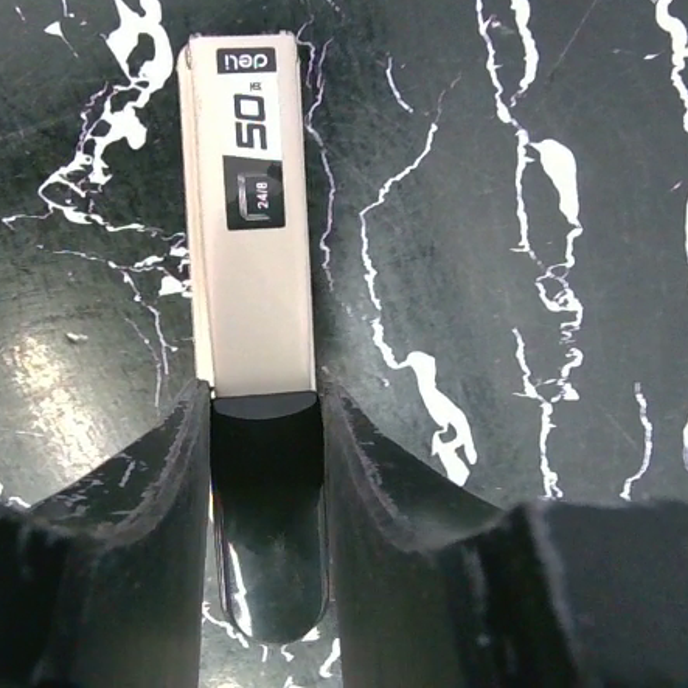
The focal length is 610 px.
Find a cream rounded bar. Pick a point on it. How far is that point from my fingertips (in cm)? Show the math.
Where the fingertips would meet: pixel (272, 401), depth ~ 14.9 cm
Cream rounded bar: pixel (239, 81), depth ~ 13.4 cm
Ahead = object depth - fingertip depth = 13.4 - 14.9 = -1.5 cm
Right of the fingertips ~ -0.7 cm
Down from the fingertips ~ -7.3 cm
Total distance = sqrt(ahead**2 + right**2 + down**2) = sqrt((-1.5)**2 + (-0.7)**2 + (-7.3)**2) = 7.5 cm
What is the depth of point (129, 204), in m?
0.172
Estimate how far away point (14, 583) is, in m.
0.039
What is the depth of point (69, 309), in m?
0.179
